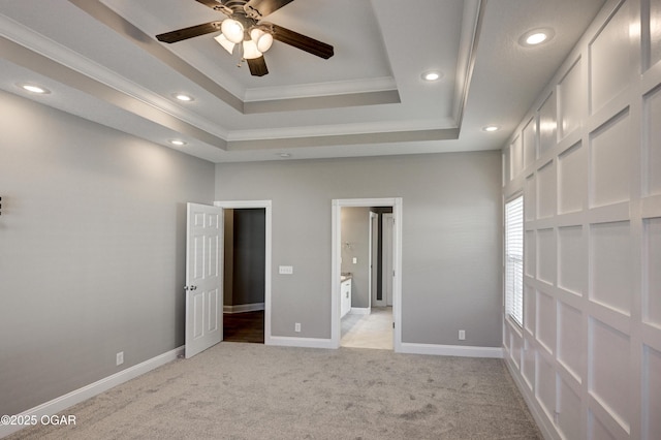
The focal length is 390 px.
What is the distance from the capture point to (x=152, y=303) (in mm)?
4434

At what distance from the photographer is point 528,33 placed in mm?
2053

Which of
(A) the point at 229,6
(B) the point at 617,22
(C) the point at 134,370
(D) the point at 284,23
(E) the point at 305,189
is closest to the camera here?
(B) the point at 617,22

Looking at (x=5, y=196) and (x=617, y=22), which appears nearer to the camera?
(x=617, y=22)

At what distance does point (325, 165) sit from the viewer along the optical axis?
5355 mm

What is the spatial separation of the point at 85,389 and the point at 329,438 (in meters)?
2.30

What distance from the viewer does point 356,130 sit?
4551 millimetres

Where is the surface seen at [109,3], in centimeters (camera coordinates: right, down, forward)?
(-134, -131, 240)

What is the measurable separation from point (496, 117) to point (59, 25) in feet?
10.9

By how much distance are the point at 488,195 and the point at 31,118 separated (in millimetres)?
4677

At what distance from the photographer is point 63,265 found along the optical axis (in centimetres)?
338

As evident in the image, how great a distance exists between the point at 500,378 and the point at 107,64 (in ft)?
14.9

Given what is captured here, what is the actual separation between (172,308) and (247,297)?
3.16m

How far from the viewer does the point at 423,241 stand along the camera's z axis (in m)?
5.04

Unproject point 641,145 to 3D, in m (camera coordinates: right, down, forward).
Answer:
(1.19, -0.29, 1.51)

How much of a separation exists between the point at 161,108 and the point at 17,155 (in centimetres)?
122

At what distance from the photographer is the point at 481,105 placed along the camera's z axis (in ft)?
10.5

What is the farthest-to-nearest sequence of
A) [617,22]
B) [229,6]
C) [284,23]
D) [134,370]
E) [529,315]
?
[134,370], [529,315], [284,23], [229,6], [617,22]

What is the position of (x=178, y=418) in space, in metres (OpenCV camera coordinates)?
(-1.23, 1.61, 3.20)

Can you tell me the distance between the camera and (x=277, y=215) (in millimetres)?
5488

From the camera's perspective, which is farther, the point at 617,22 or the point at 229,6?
the point at 229,6

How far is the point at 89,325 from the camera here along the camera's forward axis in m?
3.62

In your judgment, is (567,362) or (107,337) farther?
(107,337)
